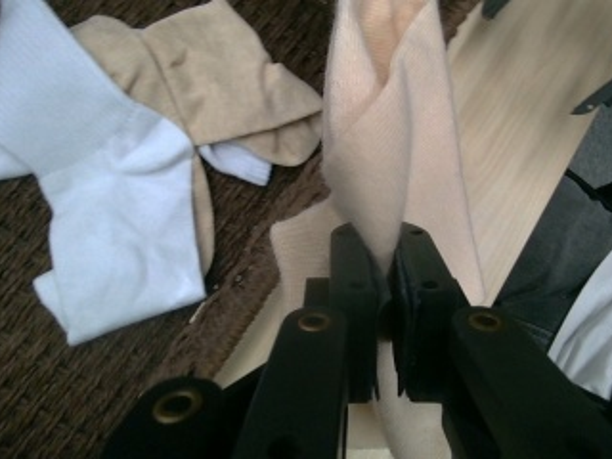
What is the longest measurement of the white sock at column 230, row 157?
1. 2.2 centimetres
2. 4.4 centimetres
3. 0.5 centimetres
4. 1.1 centimetres
=> 2.
Give your best guess for how wide the white sock at column 230, row 157 is.
=> 2.0 centimetres.
